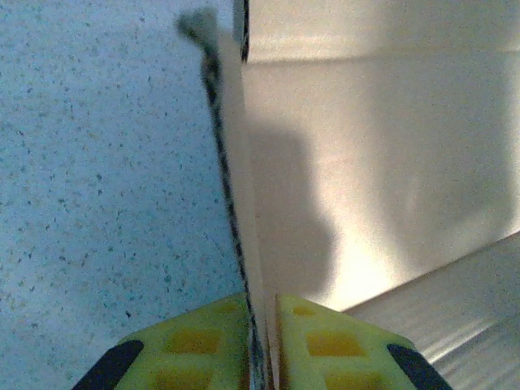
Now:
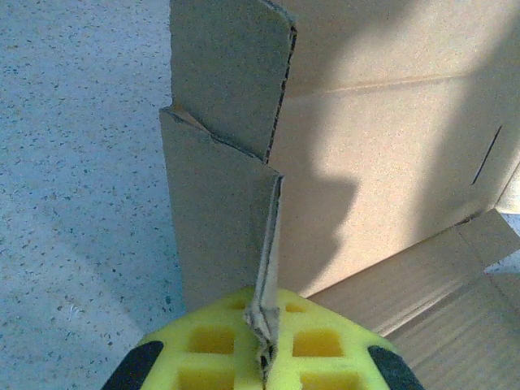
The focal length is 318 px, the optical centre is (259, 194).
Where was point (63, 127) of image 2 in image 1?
out of view
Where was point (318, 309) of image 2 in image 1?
on the gripper
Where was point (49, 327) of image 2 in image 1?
out of view
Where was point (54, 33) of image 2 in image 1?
out of view
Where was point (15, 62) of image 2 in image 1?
out of view
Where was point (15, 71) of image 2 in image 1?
out of view
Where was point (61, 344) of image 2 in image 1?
out of view
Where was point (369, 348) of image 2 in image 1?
on the gripper
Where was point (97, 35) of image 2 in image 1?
out of view
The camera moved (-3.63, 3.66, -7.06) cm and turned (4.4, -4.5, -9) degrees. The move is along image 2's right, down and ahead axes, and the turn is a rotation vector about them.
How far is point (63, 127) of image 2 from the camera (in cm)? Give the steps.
In image 1: out of view, so can't triangulate
Depth: about 25.9 cm
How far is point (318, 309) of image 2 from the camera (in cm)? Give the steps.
In image 1: it moves with the camera, so can't triangulate
Depth: about 7.8 cm
